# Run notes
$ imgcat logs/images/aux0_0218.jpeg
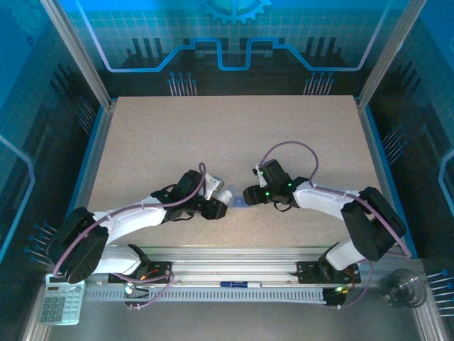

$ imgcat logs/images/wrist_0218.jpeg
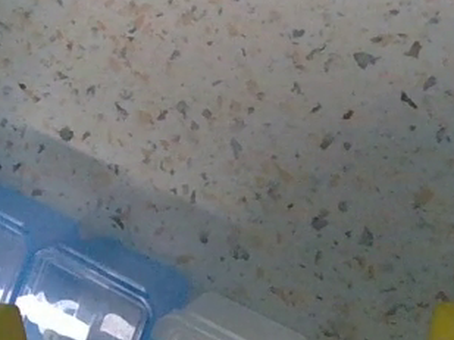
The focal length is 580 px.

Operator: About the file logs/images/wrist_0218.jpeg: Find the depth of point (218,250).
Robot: The distance between the lens and point (218,250) is 127 millimeters.
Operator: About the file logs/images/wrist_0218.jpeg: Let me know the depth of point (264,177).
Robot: The camera sees point (264,177) at a depth of 124 millimeters.
